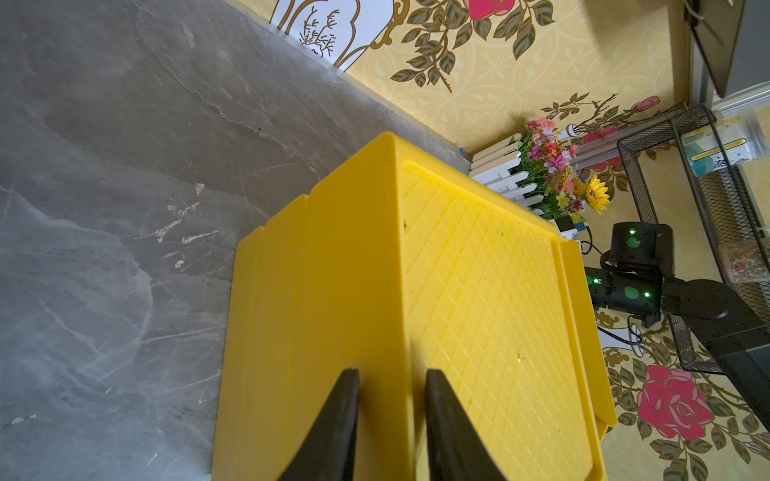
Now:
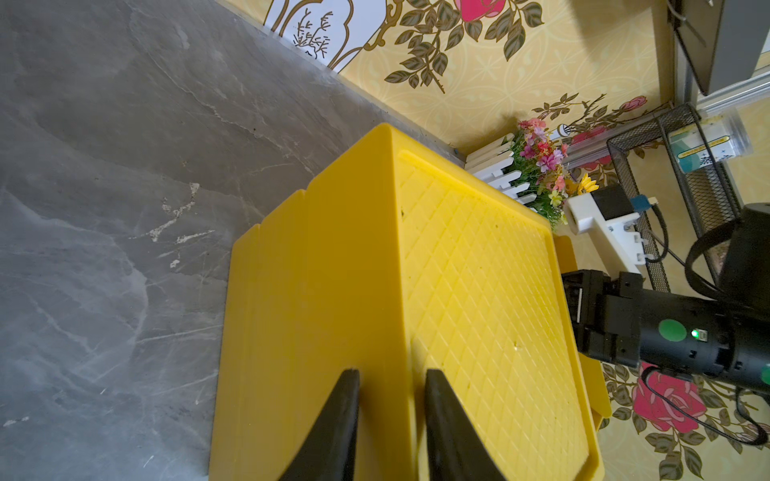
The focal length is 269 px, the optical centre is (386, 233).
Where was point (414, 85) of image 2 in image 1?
[420, 84]
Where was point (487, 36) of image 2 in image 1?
[496, 35]
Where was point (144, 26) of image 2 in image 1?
[150, 25]
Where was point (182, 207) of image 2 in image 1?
[187, 208]
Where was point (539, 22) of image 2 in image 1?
[550, 20]
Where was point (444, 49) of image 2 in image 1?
[452, 48]
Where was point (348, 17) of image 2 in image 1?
[354, 15]
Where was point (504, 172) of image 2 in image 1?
[511, 173]
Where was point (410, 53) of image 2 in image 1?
[417, 52]
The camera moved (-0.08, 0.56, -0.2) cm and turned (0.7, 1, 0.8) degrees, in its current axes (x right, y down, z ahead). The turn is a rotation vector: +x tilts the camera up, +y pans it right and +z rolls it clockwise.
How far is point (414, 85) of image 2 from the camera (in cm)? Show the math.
Same point in image 1: (420, 84)
Lens distortion: small, but non-square pixels can throw off triangulation
Estimated depth ≈ 47.3 cm
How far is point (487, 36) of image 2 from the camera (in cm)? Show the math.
Same point in image 1: (496, 35)
Lens distortion: small, but non-square pixels can throw off triangulation
Estimated depth ≈ 39.7 cm
